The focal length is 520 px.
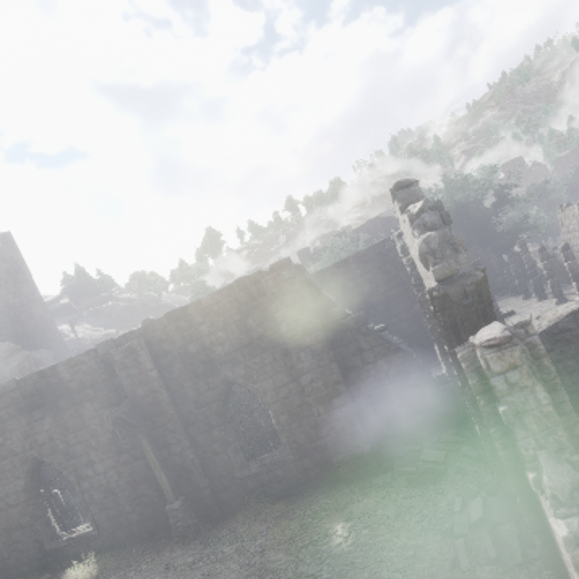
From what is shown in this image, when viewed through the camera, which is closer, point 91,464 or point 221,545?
point 221,545

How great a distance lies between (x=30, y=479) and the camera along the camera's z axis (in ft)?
60.9

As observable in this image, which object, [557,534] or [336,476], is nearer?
[557,534]

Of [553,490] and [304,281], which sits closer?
[553,490]

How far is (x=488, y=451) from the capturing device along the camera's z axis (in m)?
9.32

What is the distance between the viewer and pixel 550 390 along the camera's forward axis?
5.95 metres

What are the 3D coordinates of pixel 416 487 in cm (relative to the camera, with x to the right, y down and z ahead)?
(361, 565, 1388)

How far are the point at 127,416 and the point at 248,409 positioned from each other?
29.0ft

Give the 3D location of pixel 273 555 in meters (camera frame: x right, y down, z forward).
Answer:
(-0.40, 6.92, 12.85)

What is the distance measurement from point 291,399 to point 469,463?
5.96 m

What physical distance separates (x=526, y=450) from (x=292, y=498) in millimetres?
12130

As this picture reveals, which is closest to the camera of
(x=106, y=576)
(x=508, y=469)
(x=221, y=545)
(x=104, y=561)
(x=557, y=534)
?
(x=557, y=534)

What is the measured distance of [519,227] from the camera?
43.1m

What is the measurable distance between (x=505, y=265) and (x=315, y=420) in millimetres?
32314

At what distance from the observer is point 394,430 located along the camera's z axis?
52.9 feet

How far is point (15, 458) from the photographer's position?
18.6 meters

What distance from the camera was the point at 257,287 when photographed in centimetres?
1682

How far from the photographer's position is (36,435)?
60.6ft

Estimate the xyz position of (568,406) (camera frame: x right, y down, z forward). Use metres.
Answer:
(3.40, 1.43, 5.85)

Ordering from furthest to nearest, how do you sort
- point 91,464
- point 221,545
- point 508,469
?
point 91,464, point 221,545, point 508,469

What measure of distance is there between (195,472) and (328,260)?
111 ft

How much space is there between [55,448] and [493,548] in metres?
15.0

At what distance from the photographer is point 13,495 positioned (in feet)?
61.3
